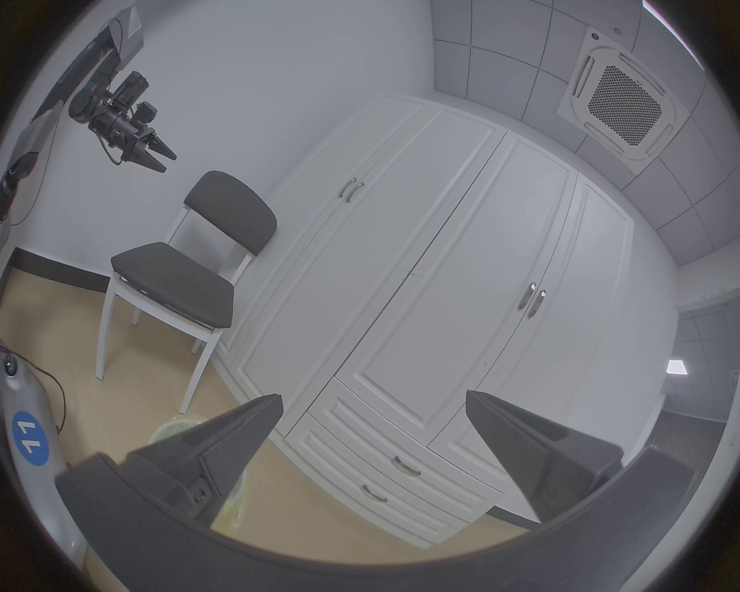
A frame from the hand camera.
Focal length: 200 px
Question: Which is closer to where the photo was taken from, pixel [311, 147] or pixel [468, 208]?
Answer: pixel [468, 208]

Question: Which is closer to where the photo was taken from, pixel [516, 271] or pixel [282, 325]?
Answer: pixel [516, 271]

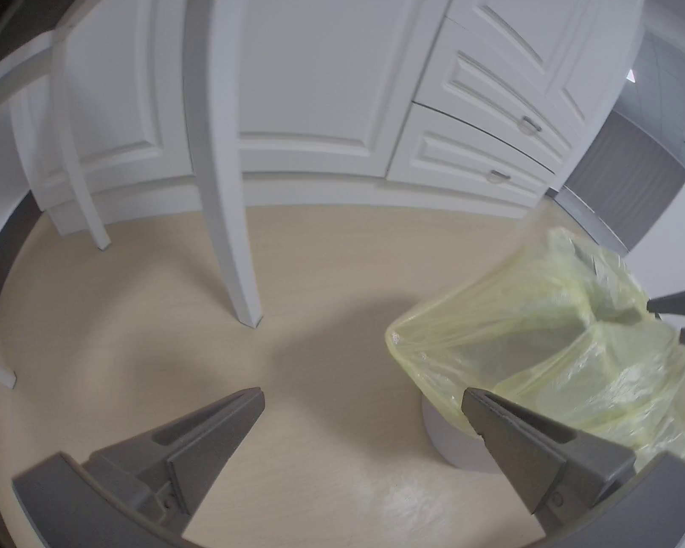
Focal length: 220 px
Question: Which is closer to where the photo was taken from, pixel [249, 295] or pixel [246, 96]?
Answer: pixel [249, 295]

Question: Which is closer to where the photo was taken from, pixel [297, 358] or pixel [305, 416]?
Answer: pixel [305, 416]

